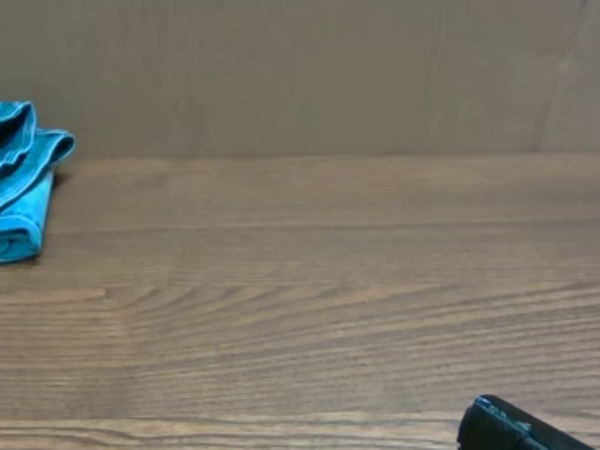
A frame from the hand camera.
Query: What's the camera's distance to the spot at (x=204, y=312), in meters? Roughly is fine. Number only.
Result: 0.37
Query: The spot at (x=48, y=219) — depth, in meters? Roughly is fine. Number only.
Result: 0.47
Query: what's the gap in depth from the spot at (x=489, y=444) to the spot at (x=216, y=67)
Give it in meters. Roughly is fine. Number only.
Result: 0.46
